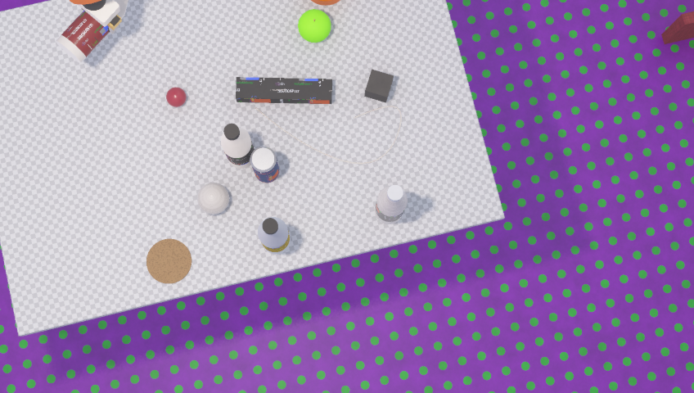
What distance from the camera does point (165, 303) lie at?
10.247 ft

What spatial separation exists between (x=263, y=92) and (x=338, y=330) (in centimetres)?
109.6

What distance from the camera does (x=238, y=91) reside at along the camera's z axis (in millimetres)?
2226

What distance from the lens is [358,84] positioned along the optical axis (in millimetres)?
2270

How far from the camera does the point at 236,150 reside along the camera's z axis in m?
2.082

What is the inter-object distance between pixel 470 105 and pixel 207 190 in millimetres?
594

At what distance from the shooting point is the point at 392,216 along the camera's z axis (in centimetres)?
210.6

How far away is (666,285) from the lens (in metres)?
3.155

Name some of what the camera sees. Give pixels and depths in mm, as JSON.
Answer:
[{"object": "cube", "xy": [378, 86], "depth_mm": 2220}, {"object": "bottle", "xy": [390, 204], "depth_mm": 2047}]

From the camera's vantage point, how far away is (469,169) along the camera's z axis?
224.4 centimetres

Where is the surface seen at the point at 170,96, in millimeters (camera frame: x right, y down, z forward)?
(-373, -212, 2218)

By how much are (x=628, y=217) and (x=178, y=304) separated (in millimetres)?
1380

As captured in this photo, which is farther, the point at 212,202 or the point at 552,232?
the point at 552,232

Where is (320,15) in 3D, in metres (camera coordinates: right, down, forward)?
(-0.056, -0.383, 2.229)

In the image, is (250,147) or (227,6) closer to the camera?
(250,147)

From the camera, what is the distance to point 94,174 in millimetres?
2230

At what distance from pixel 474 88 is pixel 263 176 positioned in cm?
126.5

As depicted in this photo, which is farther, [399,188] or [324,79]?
[324,79]
